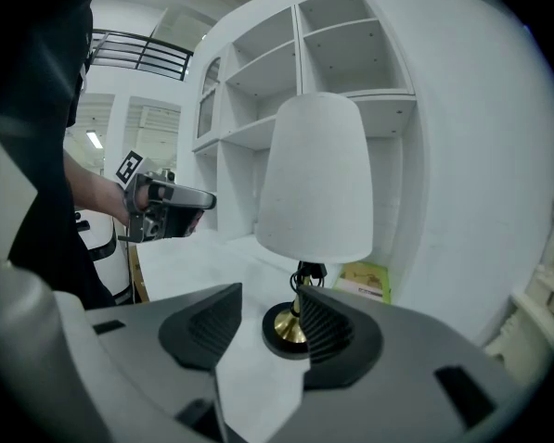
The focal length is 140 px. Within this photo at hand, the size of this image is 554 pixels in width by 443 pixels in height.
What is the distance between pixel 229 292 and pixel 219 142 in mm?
667

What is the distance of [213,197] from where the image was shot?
0.209m

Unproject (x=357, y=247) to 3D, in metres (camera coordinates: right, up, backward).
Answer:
(0.077, -0.026, -0.123)

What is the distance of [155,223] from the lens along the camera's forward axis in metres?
0.190

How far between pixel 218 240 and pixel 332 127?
26.88 inches

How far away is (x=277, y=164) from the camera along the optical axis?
0.144 m

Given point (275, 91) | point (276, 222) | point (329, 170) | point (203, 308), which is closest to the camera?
point (203, 308)

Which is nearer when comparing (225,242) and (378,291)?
(378,291)

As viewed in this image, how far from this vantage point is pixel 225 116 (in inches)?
21.41

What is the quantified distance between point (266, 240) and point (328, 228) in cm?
6.6

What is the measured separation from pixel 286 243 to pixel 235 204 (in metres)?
0.605

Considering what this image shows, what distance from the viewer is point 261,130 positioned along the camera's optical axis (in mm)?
469

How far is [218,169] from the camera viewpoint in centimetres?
58.2

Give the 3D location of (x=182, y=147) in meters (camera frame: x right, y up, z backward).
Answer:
(-1.210, 0.937, -1.464)

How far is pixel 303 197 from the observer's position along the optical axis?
0.413ft

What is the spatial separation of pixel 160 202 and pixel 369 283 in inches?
21.12

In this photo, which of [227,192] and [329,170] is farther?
[227,192]

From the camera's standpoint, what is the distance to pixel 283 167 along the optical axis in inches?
5.37

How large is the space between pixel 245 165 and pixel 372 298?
0.761m

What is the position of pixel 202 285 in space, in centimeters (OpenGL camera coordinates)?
(-21.1, -18.5, -35.4)

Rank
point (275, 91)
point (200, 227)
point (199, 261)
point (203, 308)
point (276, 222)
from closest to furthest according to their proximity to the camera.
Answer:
point (203, 308) → point (276, 222) → point (199, 261) → point (275, 91) → point (200, 227)

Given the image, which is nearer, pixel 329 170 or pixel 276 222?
pixel 329 170

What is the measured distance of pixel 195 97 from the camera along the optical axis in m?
1.190
